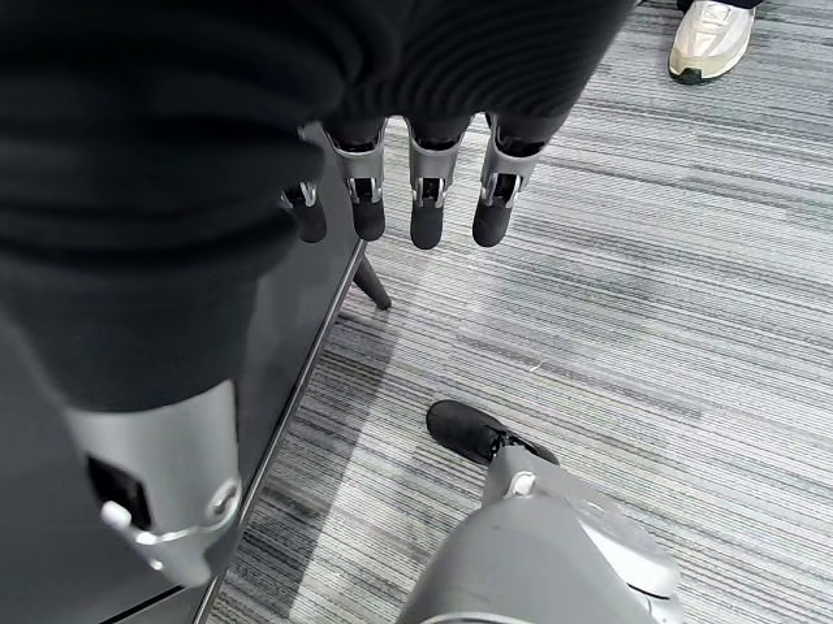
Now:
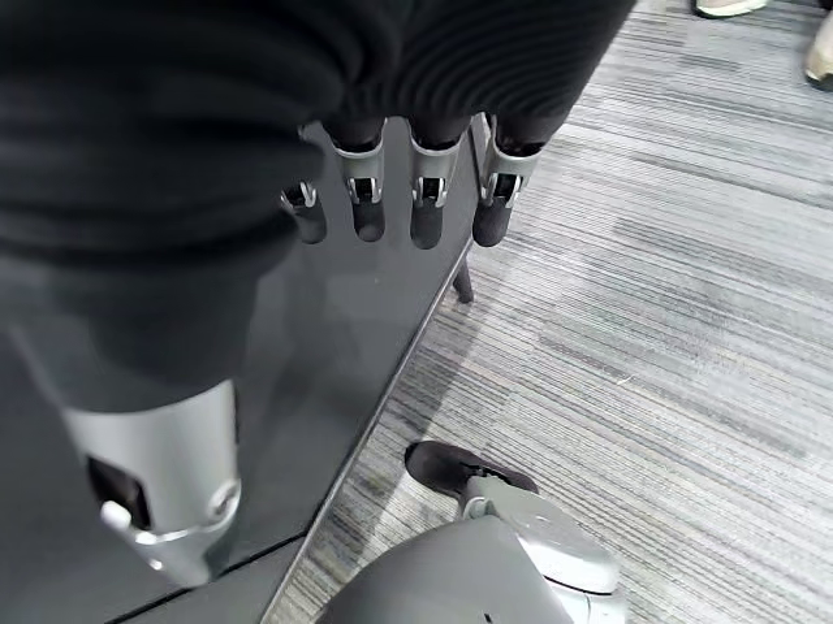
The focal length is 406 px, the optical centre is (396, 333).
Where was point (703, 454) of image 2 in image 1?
[612, 427]
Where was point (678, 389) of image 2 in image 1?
[584, 369]
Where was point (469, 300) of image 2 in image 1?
[387, 307]
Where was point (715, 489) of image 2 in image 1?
[627, 459]
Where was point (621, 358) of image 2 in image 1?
[531, 346]
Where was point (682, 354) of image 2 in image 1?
[584, 336]
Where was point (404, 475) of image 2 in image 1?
[339, 492]
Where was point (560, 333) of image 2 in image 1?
[474, 329]
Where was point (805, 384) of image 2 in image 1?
[693, 351]
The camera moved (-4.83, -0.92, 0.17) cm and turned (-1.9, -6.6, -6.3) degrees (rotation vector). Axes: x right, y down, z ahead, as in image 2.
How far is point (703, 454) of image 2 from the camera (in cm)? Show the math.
Match in image 1: (612, 427)
Lens distortion: small
Without the rotation = (612, 427) rotated by (1.9, 6.6, 6.3) degrees = (662, 446)
Disparity in x = 662 - 703 = -41 px
Pixels from centre = 662 - 396 = 266 px
Depth = (focal length * move right - pixels from centre * move ahead) / disparity = (406 * (-4.83) - 266 * 0.17) / (-41) = (-1960.98 - 45.22) / (-41) = -2006.2 / (-41) = 48.9 cm
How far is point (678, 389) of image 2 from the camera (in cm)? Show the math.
Match in image 1: (584, 369)
Lens distortion: small
Without the rotation = (584, 369) rotated by (1.9, 6.6, 6.3) degrees = (639, 382)
Disparity in x = 639 - 678 = -39 px
Pixels from centre = 639 - 396 = 243 px
Depth = (focal length * move right - pixels from centre * move ahead) / disparity = (406 * (-4.83) - 243 * 0.17) / (-39) = (-1960.98 - 41.31) / (-39) = -2002.29 / (-39) = 51.3 cm
